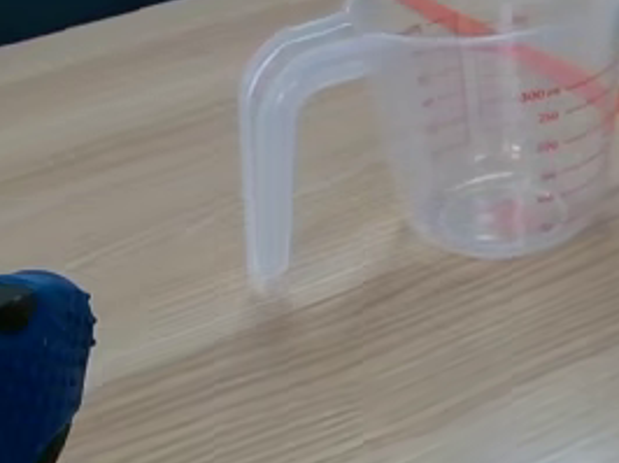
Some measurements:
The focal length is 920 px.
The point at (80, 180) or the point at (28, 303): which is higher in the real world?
the point at (28, 303)
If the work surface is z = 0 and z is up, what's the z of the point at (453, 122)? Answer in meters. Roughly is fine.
around 0.06 meters
